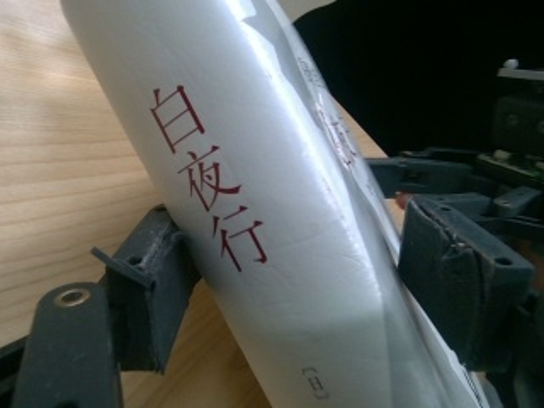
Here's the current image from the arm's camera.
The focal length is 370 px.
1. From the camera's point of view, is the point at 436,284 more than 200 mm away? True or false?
false
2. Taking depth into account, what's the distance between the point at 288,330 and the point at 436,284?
A straight line from the point at 288,330 to the point at 436,284 would be 34 mm long.
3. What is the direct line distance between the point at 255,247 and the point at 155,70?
The distance from the point at 255,247 to the point at 155,70 is 44 mm.
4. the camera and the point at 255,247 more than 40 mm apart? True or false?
true
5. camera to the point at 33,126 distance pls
The camera sees the point at 33,126 at a depth of 171 mm.
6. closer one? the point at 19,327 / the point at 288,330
Of the point at 19,327 and the point at 288,330, the one in front from the camera's view is the point at 288,330.
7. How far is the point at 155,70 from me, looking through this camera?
The z-distance from the camera to the point at 155,70 is 78 mm.
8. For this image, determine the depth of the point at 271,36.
The point at 271,36 is at a depth of 83 mm.
